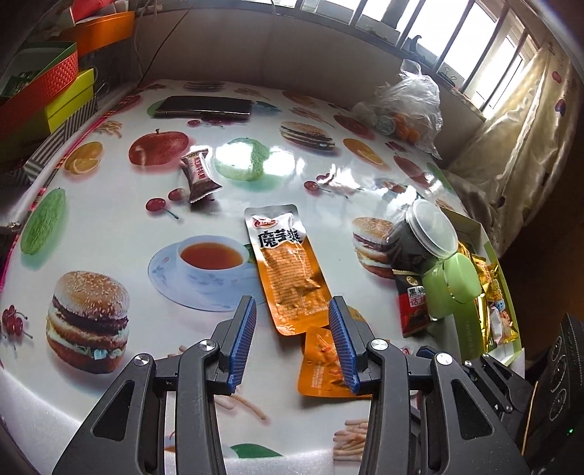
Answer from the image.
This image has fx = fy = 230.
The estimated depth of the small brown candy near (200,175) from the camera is 19.9 centimetres.
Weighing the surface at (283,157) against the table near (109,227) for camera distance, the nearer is the table near (109,227).
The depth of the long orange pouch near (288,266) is 18.3 centimetres.
